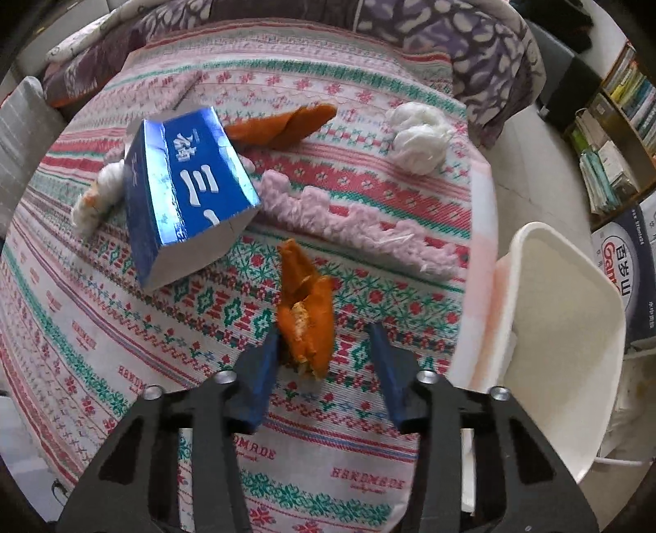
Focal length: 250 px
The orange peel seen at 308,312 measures 2.6 centimeters across.
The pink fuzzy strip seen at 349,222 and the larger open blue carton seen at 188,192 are 8.5 centimeters apart.
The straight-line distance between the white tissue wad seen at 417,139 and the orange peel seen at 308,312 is 11.5 centimeters.
